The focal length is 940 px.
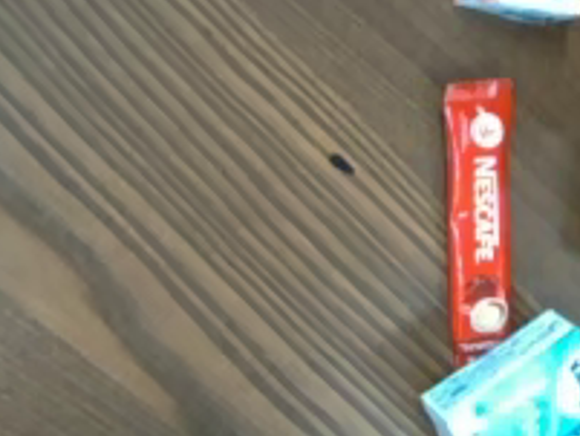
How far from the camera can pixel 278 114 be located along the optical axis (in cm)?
39.7

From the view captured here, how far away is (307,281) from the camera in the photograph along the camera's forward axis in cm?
40.9

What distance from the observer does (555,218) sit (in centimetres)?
43.8

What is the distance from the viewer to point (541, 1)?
39.2 cm

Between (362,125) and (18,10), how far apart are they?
150 millimetres

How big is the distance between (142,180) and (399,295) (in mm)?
125

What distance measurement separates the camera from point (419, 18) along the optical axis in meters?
0.408

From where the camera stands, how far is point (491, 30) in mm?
418

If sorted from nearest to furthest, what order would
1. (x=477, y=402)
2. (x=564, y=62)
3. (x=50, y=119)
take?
1. (x=50, y=119)
2. (x=477, y=402)
3. (x=564, y=62)

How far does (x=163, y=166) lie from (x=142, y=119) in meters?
0.021

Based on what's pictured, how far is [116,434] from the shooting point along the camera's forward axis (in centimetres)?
39.6

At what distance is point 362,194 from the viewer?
0.411 m

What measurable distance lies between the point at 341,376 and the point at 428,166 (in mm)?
100

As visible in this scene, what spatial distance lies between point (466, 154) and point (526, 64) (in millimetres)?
55

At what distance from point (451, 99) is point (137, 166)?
139 mm

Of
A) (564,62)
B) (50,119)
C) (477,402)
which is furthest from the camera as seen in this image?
(564,62)

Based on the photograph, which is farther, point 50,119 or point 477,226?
point 477,226

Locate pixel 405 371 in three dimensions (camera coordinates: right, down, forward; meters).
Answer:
(0.052, 0.068, 0.427)

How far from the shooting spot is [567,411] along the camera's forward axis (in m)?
0.415

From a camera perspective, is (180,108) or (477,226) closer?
(180,108)

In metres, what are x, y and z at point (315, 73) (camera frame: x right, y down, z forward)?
(0.011, -0.062, 0.399)

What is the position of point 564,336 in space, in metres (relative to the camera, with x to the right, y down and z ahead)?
(0.119, 0.051, 0.409)
